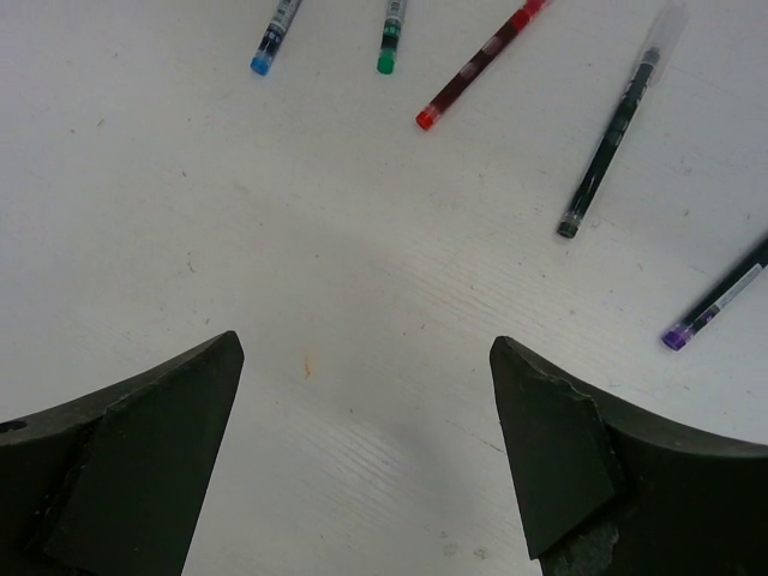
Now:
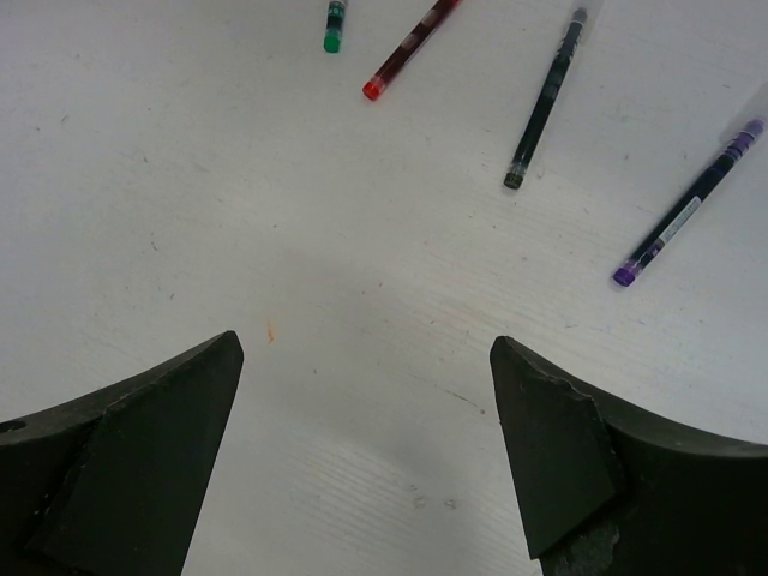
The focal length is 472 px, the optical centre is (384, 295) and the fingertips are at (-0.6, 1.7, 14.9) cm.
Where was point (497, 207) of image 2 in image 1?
[548, 255]
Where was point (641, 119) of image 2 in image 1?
[706, 173]
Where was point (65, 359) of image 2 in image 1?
[97, 377]
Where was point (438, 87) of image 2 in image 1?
[495, 121]
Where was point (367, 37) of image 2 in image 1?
[424, 60]
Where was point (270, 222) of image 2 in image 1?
[312, 252]
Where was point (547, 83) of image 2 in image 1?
[611, 128]
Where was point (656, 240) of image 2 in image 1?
[711, 306]
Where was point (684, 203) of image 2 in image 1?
[744, 269]
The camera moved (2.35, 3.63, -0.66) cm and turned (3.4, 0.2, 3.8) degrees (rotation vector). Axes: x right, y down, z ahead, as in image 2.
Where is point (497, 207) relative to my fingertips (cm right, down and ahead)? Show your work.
In image 1: (548, 255)
Lens distortion: small
With the camera's turn undone = (548, 255) rotated by (-3.4, -0.2, -3.8) degrees = (543, 272)
Parallax in y = 272 − 207 = 65 px
Pixels from centre = 272 − 295 = -23 px
Depth = (focal length × move down − pixels from centre × move ahead) ÷ parallax = (472 × 3.63 − (-23) × (-0.66)) ÷ 65 = (1713.36 − 15.18) ÷ 65 = 1698.18 ÷ 65 = 26.1 cm
Right of the camera = (x − centre x) × depth ÷ focal length = (497 − 384) × 26.1 ÷ 472 = 6.2 cm
Down from the camera = (y − centre y) × depth ÷ focal length = (207 − 295) × 26.1 ÷ 472 = -4.9 cm
Offset = (right, down, depth) − fingertips = (6.2, -4.9, 26.1) − (-0.6, 1.7, 14.9) = (6.8, -6.6, 11.2) cm
Between the fingers? no
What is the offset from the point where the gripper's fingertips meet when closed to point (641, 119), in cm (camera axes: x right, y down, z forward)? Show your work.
In image 1: (706, 173)
Lens distortion: small
With the camera's turn undone = (706, 173) rotated by (-3.4, -0.2, -3.8) degrees = (691, 182)
Parallax in y = 182 − 119 = 63 px
Pixels from centre = 182 − 295 = -113 px
Depth = (focal length × move down − pixels from centre × move ahead) ÷ parallax = (472 × 3.63 − (-113) × (-0.66)) ÷ 63 = (1713.36 − 74.58) ÷ 63 = 1638.78 ÷ 63 = 26.0 cm
Right of the camera ≈ 14.4 cm
Down from the camera ≈ -9.8 cm
Offset = (right, down, depth) − fingertips = (14.4, -9.8, 26.0) − (-0.6, 1.7, 14.9) = (15.0, -11.5, 11.1) cm
Between the fingers? no
